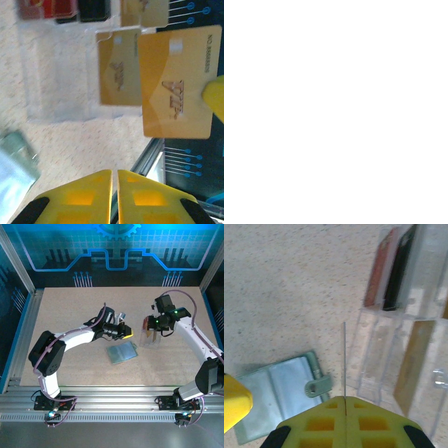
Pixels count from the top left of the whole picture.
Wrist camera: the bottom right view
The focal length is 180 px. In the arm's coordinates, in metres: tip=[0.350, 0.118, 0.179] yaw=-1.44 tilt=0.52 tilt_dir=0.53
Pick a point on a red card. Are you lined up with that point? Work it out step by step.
Red card: at (376, 270)
Where the gripper would land: (371, 364)
Gap right in the picture ~ 0.010 m
Gap up in the picture ~ 0.120 m
Picture right, in the arm's axes = (cos(yaw), sin(yaw)) = (cos(-1.44), sin(-1.44)) = (0.130, -0.991)
Picture up, in the arm's axes = (-sin(yaw), cos(yaw)) = (0.991, 0.130)
Move = gap right * picture right + gap up * picture up = 0.010 * (0.130, -0.991) + 0.120 * (0.991, 0.130) = (0.120, 0.006) m
Target = tip + move = (0.350, 0.118) + (0.120, 0.006) = (0.470, 0.124) m
Length of the move = sqrt(0.120**2 + 0.006**2) = 0.120 m
Lined up (within 0.02 m)? 0.120 >= 0.02, so no
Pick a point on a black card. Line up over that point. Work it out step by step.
Black card: at (397, 268)
Where the gripper would land: (371, 364)
Gap right in the picture ~ 0.033 m
Gap up in the picture ~ 0.107 m
Picture right, in the arm's axes = (cos(yaw), sin(yaw)) = (cos(-1.44), sin(-1.44)) = (0.130, -0.991)
Picture up, in the arm's axes = (-sin(yaw), cos(yaw)) = (0.991, 0.130)
Move = gap right * picture right + gap up * picture up = 0.033 * (0.130, -0.991) + 0.107 * (0.991, 0.130) = (0.110, -0.019) m
Target = tip + move = (0.350, 0.118) + (0.110, -0.019) = (0.460, 0.099) m
Length of the move = sqrt(0.110**2 + (-0.019)**2) = 0.112 m
Lined up before moving (within 0.02 m)? 0.112 >= 0.02, so no
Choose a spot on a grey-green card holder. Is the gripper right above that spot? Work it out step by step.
Grey-green card holder: at (273, 392)
Where the gripper would land: (371, 364)
Gap right in the picture ~ -0.150 m
Gap up in the picture ~ -0.045 m
Picture right, in the arm's axes = (cos(yaw), sin(yaw)) = (cos(-1.44), sin(-1.44)) = (0.130, -0.991)
Picture up, in the arm's axes = (-sin(yaw), cos(yaw)) = (0.991, 0.130)
Move = gap right * picture right + gap up * picture up = -0.150 * (0.130, -0.991) + (-0.045) * (0.991, 0.130) = (-0.064, 0.143) m
Target = tip + move = (0.350, 0.118) + (-0.064, 0.143) = (0.286, 0.261) m
Length of the move = sqrt((-0.064)**2 + 0.143**2) = 0.157 m
Lined up (within 0.02 m)? 0.157 >= 0.02, so no
